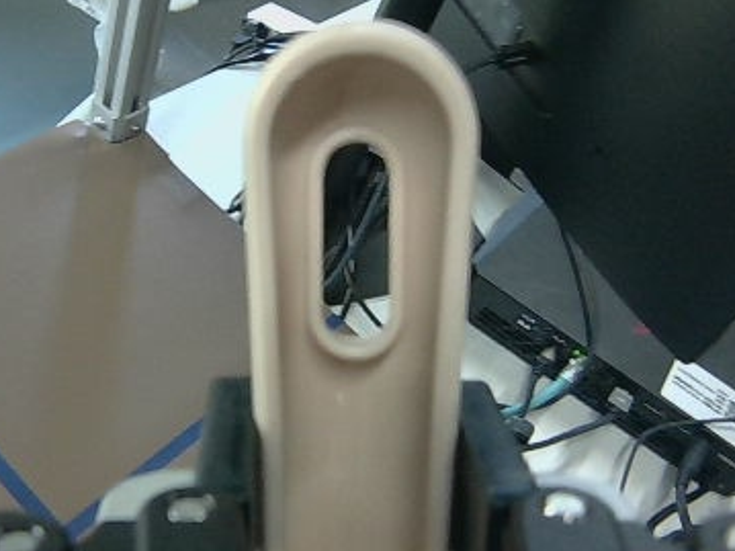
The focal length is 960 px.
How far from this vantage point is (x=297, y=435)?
0.506ft

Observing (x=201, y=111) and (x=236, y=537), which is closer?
(x=236, y=537)

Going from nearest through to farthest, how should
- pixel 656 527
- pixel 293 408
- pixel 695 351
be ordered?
pixel 293 408 → pixel 695 351 → pixel 656 527

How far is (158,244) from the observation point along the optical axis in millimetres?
641

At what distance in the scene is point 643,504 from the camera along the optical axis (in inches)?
28.16

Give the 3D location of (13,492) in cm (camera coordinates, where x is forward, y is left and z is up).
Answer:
(51.1, 19.2, -11.8)

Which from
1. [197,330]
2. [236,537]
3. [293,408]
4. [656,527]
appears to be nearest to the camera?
[236,537]

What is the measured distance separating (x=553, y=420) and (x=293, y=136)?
24.49 inches

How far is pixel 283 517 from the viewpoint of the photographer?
144mm

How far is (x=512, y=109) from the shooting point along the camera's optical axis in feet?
2.373

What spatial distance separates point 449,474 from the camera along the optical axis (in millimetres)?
147

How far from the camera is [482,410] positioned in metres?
0.148

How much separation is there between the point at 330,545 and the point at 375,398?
0.084 feet

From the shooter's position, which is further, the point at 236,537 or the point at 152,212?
the point at 152,212

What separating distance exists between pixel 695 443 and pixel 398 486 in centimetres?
64.4

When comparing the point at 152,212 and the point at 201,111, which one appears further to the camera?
the point at 201,111

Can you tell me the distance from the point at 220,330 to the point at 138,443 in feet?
0.313

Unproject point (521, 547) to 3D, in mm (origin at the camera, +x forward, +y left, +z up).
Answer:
(109, -17, -30)

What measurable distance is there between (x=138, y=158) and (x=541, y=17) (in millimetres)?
303

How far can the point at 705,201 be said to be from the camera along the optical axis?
599mm

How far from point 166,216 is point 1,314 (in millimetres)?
138

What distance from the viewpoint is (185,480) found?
0.405 feet

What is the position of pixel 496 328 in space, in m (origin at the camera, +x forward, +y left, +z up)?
(0.757, -0.099, -0.041)
